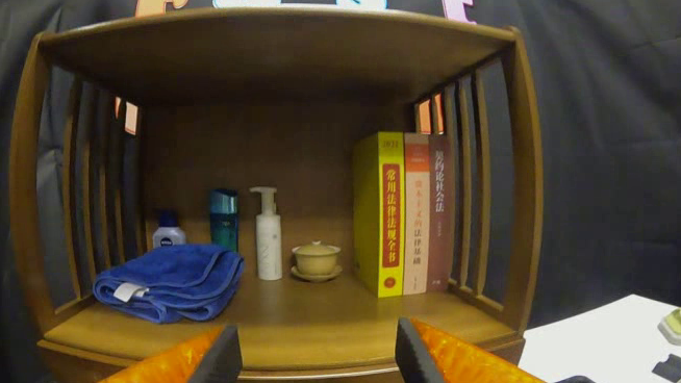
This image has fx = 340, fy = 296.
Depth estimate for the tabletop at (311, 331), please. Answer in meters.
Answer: 0.361
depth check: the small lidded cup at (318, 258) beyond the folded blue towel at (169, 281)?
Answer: Yes
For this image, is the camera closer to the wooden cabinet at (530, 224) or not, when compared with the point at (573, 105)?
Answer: Yes
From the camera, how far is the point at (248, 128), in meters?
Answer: 0.614
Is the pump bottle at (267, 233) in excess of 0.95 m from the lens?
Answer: No
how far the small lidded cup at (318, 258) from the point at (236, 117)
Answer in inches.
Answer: 13.2
